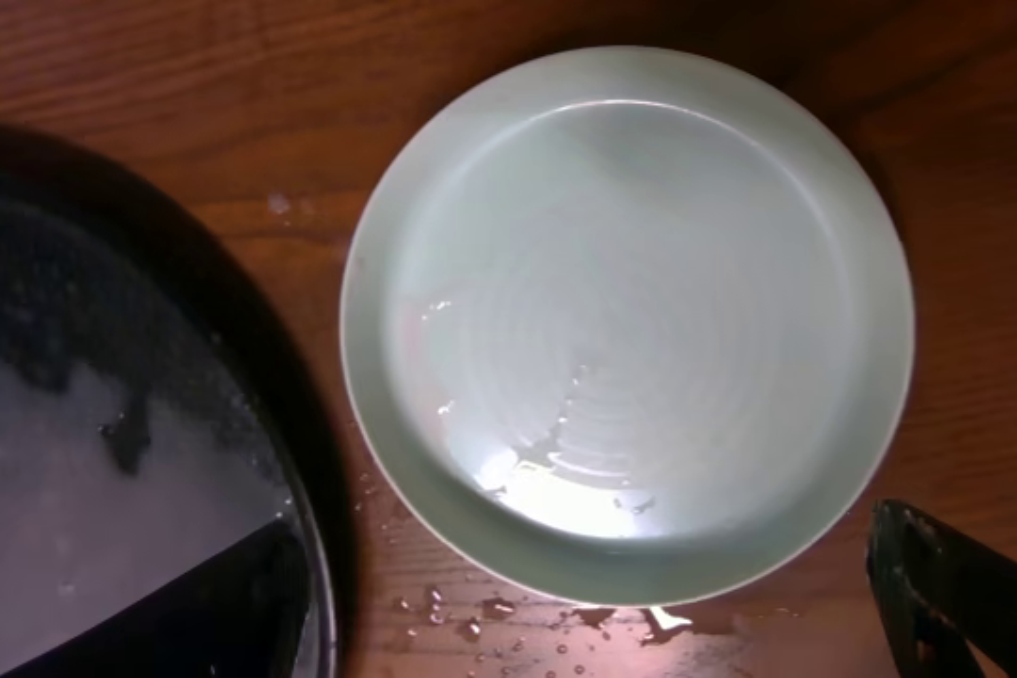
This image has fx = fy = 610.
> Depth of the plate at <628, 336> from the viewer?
approximately 224 millimeters
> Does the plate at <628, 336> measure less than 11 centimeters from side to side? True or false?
false
